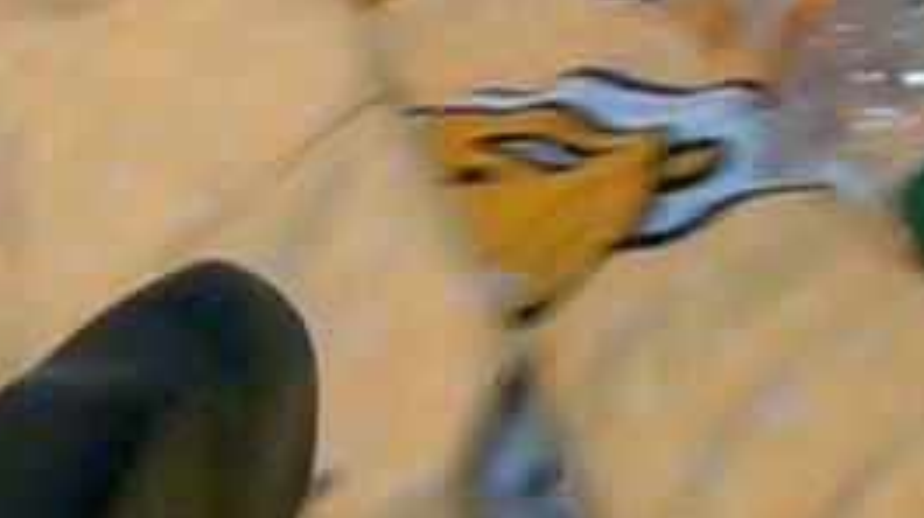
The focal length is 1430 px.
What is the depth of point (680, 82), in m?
0.455
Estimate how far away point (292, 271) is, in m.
0.321
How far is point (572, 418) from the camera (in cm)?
32.8
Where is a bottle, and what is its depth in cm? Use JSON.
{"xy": [873, 120], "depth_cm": 42.5}
